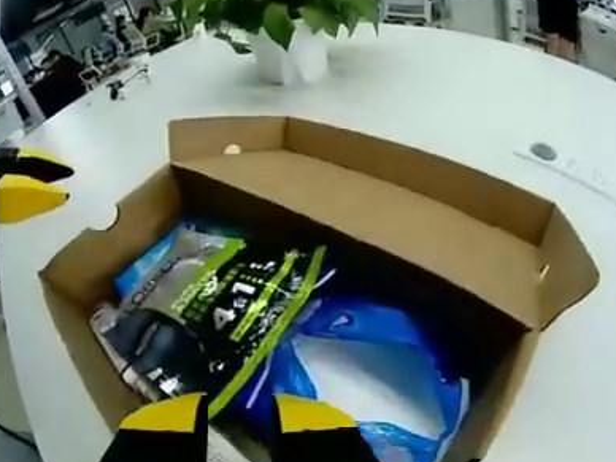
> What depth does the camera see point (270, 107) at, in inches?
21.2 inches.
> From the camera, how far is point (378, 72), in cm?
Depth: 58.1 centimetres.
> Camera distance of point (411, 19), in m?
About 2.597 metres.
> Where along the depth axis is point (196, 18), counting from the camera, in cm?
About 48.7 centimetres.
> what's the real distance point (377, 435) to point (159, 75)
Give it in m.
The distance is about 1.165 metres.
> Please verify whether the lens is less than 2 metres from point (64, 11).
no
